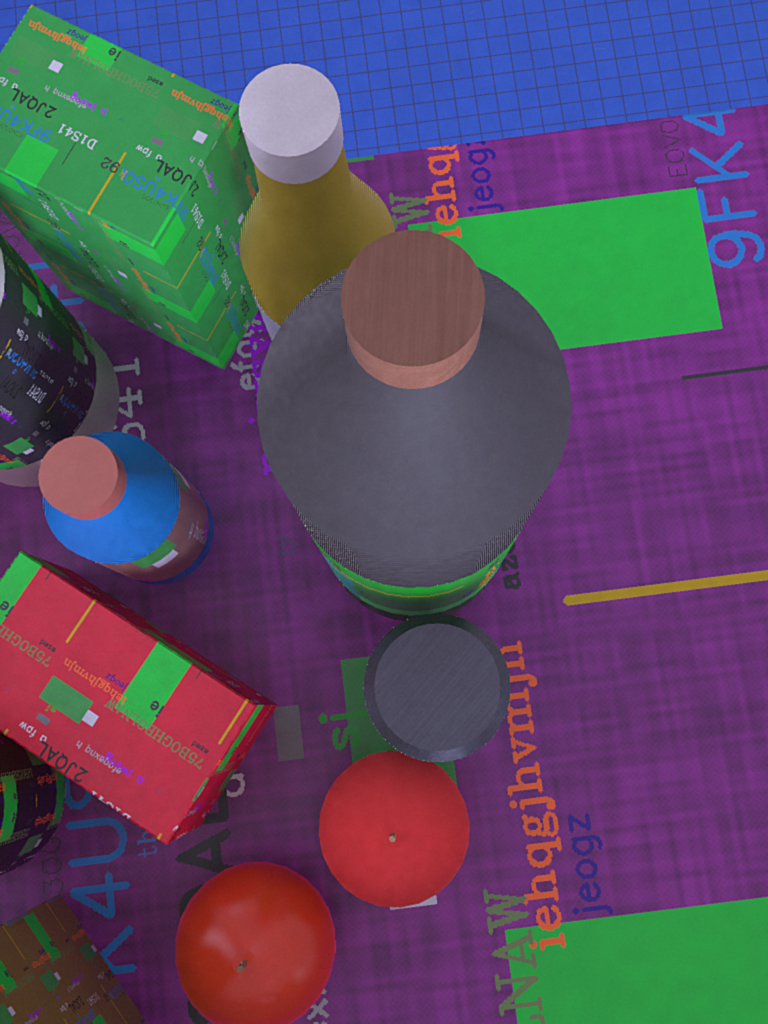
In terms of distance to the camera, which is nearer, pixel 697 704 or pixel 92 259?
pixel 92 259

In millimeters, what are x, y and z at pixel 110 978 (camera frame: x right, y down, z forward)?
(-125, 213, 490)

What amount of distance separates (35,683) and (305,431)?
23.4 cm

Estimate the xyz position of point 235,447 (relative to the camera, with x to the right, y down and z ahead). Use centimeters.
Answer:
(-7.5, -3.2, 53.9)

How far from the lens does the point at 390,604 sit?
1.446 ft

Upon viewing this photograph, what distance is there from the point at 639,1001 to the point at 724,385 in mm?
295

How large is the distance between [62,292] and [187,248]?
156 mm

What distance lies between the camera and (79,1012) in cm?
44.1

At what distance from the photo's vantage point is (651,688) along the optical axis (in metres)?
0.513

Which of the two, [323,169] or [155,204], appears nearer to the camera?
[323,169]

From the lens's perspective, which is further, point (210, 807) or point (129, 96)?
point (210, 807)

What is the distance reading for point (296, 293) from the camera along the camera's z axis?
0.395m

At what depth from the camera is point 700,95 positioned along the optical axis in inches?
53.24

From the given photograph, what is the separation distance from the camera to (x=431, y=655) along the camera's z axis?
386mm

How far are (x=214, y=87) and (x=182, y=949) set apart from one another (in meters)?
1.183

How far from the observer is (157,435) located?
0.542 meters

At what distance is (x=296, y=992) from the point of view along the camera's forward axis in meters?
0.441
